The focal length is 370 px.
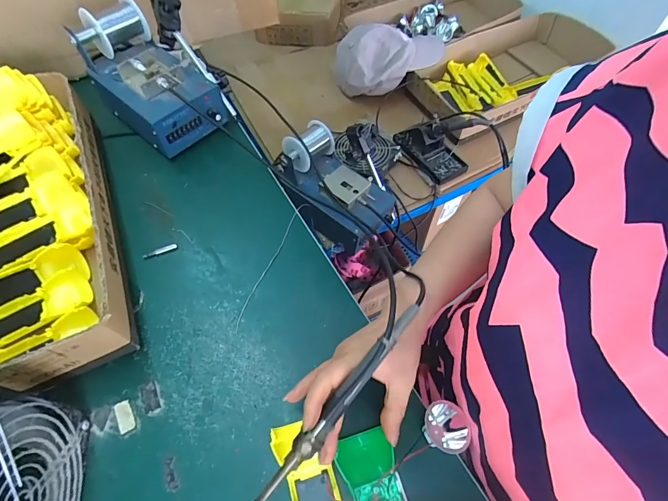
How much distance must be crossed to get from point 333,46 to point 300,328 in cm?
86.6

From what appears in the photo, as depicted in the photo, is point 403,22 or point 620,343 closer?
point 620,343

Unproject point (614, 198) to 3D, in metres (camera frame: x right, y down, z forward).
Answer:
(0.174, -0.032, 0.231)

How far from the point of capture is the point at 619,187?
0.230 metres

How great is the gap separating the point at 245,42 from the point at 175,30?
579 mm

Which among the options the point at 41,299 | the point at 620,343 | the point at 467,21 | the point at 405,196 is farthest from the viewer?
the point at 467,21

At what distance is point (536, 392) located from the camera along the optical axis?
245 mm

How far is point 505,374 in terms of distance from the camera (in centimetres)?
26.6

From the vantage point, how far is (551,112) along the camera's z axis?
0.335 m

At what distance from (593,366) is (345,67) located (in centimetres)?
84.7

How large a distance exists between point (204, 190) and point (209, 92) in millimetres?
142

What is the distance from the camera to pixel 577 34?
3.351 ft

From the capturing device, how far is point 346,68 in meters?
0.890

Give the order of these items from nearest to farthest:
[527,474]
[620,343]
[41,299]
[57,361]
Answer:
[620,343]
[527,474]
[57,361]
[41,299]

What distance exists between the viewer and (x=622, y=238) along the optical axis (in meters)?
0.221

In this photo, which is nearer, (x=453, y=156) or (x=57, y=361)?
(x=57, y=361)

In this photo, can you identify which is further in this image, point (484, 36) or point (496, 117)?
point (484, 36)

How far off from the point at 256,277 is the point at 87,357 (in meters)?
0.185

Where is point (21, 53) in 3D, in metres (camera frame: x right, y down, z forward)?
(-0.507, -0.320, 0.606)

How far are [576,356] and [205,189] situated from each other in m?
0.473

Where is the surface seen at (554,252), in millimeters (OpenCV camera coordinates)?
(152, 1, 257)

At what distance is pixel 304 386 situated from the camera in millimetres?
351

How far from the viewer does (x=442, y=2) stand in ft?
3.632
